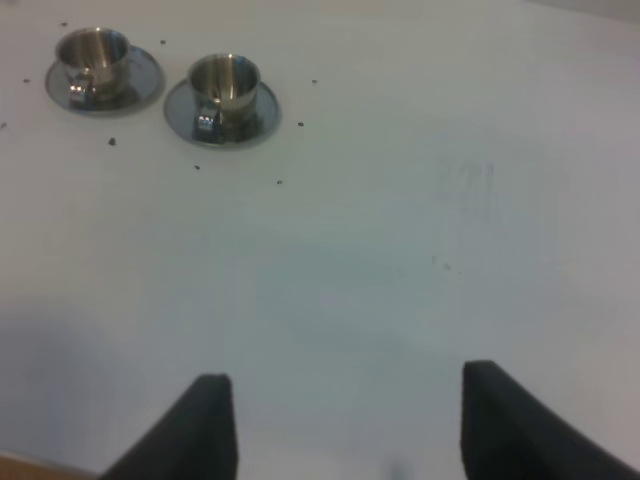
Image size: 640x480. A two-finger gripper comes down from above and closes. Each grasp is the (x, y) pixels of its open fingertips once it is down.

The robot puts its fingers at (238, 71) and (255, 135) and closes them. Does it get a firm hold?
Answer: Yes

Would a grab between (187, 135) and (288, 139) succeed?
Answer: No

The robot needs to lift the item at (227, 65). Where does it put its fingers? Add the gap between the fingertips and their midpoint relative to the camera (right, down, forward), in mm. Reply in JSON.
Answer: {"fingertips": [[175, 106], [274, 102]], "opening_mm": 85, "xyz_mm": [-85, -120, 536]}

